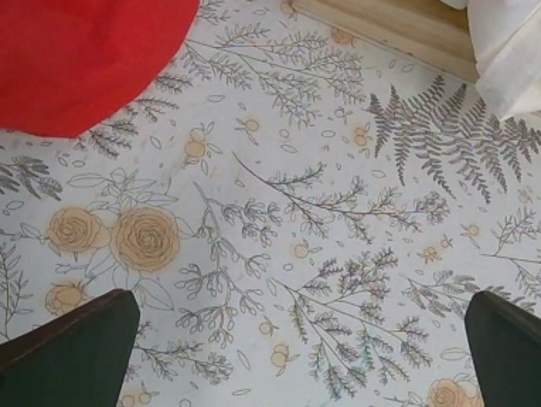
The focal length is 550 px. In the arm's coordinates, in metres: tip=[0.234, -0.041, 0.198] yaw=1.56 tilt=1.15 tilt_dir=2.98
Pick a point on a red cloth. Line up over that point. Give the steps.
Red cloth: pixel (21, 7)
Where the gripper would land: (201, 340)
Error right in the picture ≈ -0.113 m
Error up in the picture ≈ 0.174 m
Picture right, in the arm's axes = (cos(yaw), sin(yaw)) = (cos(1.56), sin(1.56)) = (0.011, 1.000)
Picture up, in the arm's axes = (-sin(yaw), cos(yaw)) = (-1.000, 0.011)
Move = error right * picture right + error up * picture up = -0.113 * (0.011, 1.000) + 0.174 * (-1.000, 0.011) = (-0.175, -0.111) m
Target = tip + move = (0.234, -0.041) + (-0.175, -0.111) = (0.059, -0.152) m
Length of the move = sqrt((-0.175)^2 + (-0.111)^2) = 0.207 m
Lined up before the move (within 0.02 m)? 0.207 >= 0.02, so no
